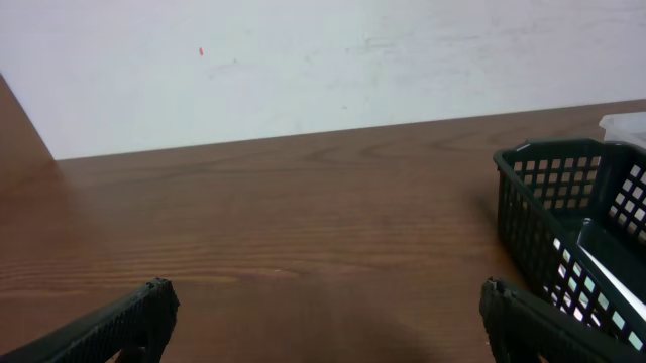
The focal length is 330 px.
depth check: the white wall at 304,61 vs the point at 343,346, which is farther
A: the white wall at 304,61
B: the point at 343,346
A

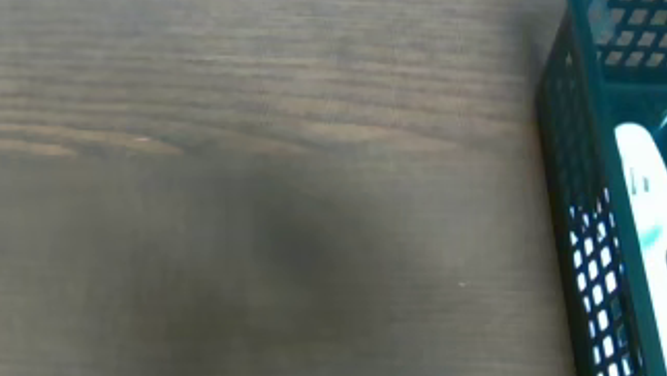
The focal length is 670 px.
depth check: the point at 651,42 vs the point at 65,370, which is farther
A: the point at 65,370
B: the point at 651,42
B

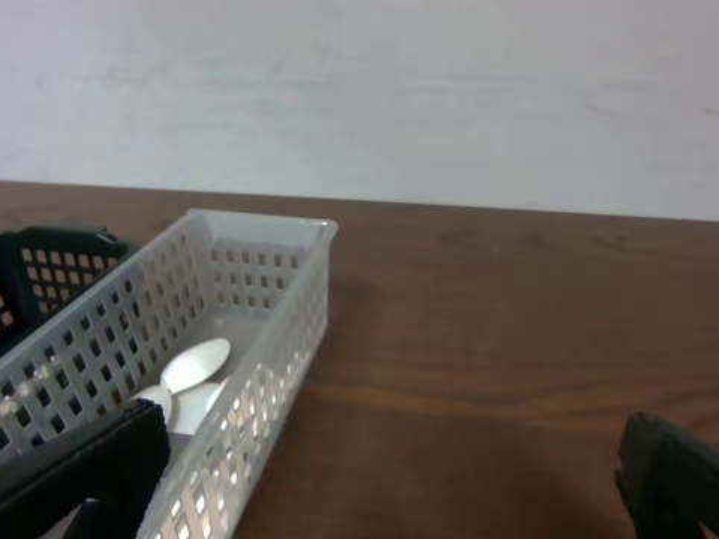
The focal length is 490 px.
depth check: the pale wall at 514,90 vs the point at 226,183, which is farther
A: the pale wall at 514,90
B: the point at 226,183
B

